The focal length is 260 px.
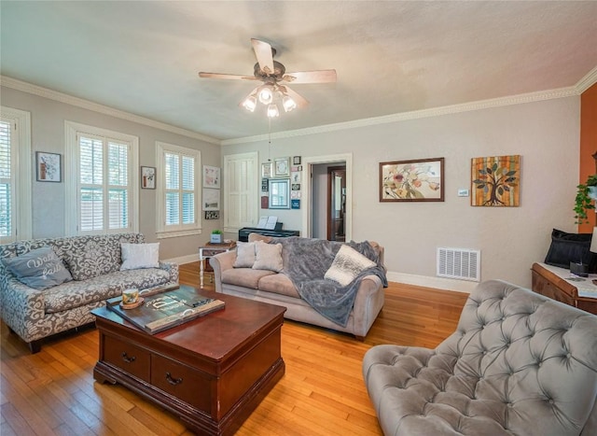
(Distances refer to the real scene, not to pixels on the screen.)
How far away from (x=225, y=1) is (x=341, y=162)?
398cm

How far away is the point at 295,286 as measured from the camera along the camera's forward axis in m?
2.79

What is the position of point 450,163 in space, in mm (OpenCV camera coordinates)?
(2287, -816, 3936)

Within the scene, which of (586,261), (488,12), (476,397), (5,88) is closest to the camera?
(476,397)

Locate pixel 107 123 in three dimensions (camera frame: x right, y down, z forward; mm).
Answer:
(-3065, -1514, 4191)

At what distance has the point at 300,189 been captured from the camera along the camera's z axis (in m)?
5.22

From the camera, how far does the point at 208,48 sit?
2479mm

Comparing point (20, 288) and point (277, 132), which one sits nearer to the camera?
point (20, 288)

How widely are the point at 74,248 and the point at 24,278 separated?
565 mm

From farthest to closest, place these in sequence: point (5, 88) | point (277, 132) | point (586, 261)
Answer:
point (277, 132)
point (5, 88)
point (586, 261)

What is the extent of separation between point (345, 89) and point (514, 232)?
3011 mm

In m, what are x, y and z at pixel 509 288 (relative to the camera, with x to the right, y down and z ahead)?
(1.24, 0.41, 1.53)

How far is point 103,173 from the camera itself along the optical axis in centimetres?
416

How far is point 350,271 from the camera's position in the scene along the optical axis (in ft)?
8.87

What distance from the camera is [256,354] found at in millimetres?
1707

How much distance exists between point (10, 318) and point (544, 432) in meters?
3.81

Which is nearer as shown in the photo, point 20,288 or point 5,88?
point 20,288

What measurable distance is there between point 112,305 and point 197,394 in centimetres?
103

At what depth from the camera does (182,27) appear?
2.19 meters

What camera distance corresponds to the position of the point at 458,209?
391 cm

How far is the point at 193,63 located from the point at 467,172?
3.87 meters

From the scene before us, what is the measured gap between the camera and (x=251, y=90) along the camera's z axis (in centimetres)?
336

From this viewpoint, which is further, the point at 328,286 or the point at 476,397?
the point at 328,286
